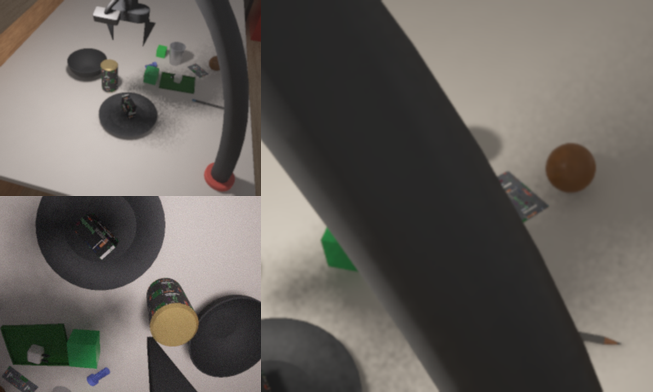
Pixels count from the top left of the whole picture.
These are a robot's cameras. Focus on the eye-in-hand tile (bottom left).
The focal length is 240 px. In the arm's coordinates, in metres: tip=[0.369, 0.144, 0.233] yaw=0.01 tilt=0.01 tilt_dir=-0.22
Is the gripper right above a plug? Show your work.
Plug: pixel (37, 354)
Where the gripper would land: (107, 254)
Error right in the picture ≈ -0.154 m
Error up in the picture ≈ -0.199 m
Picture right, in the arm's axes = (cos(yaw), sin(yaw)) = (cos(0.01), sin(0.01)) = (1.000, 0.010)
Picture up, in the arm's axes = (-sin(yaw), cos(yaw)) = (-0.010, 1.000)
Move = error right * picture right + error up * picture up = -0.154 * (1.000, 0.010) + (-0.199) * (-0.010, 1.000) = (-0.152, -0.201) m
Goal = tip + move = (0.369, 0.144) + (-0.152, -0.201) = (0.217, -0.057) m
Length of the move = sqrt((-0.152)^2 + (-0.201)^2) = 0.252 m
Lined up (within 0.02 m)? 0.252 >= 0.02, so no
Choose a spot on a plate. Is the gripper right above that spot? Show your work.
Plate: pixel (115, 209)
Where the gripper would land: (107, 254)
Error right in the picture ≈ 0.008 m
Error up in the picture ≈ 0.061 m
Picture right, in the arm's axes = (cos(yaw), sin(yaw)) = (cos(0.01), sin(0.01)) = (1.000, 0.010)
Picture up, in the arm's axes = (-sin(yaw), cos(yaw)) = (-0.010, 1.000)
Move = error right * picture right + error up * picture up = 0.008 * (1.000, 0.010) + 0.061 * (-0.010, 1.000) = (0.007, 0.061) m
Goal = tip + move = (0.369, 0.144) + (0.007, 0.061) = (0.376, 0.205) m
Length of the move = sqrt(0.007^2 + 0.061^2) = 0.061 m
Lined up (within 0.02 m)? 0.061 >= 0.02, so no
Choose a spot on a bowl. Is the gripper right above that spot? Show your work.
Bowl: pixel (231, 335)
Where the gripper would land: (107, 254)
Error right in the picture ≈ 0.234 m
Error up in the picture ≈ -0.174 m
Picture right, in the arm's axes = (cos(yaw), sin(yaw)) = (cos(0.01), sin(0.01)) = (1.000, 0.010)
Picture up, in the arm's axes = (-sin(yaw), cos(yaw)) = (-0.010, 1.000)
Move = error right * picture right + error up * picture up = 0.234 * (1.000, 0.010) + (-0.174) * (-0.010, 1.000) = (0.236, -0.172) m
Goal = tip + move = (0.369, 0.144) + (0.236, -0.172) = (0.605, -0.028) m
Length of the move = sqrt(0.236^2 + (-0.172)^2) = 0.292 m
Lined up (within 0.02 m)? 0.292 >= 0.02, so no
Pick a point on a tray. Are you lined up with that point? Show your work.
Tray: pixel (38, 337)
Where the gripper would land: (107, 254)
Error right in the picture ≈ -0.158 m
Error up in the picture ≈ -0.178 m
Picture right, in the arm's axes = (cos(yaw), sin(yaw)) = (cos(0.01), sin(0.01)) = (1.000, 0.010)
Picture up, in the arm's axes = (-sin(yaw), cos(yaw)) = (-0.010, 1.000)
Move = error right * picture right + error up * picture up = -0.158 * (1.000, 0.010) + (-0.178) * (-0.010, 1.000) = (-0.156, -0.180) m
Goal = tip + move = (0.369, 0.144) + (-0.156, -0.180) = (0.213, -0.036) m
Length of the move = sqrt((-0.156)^2 + (-0.180)^2) = 0.238 m
Lined up (within 0.02 m)? 0.238 >= 0.02, so no
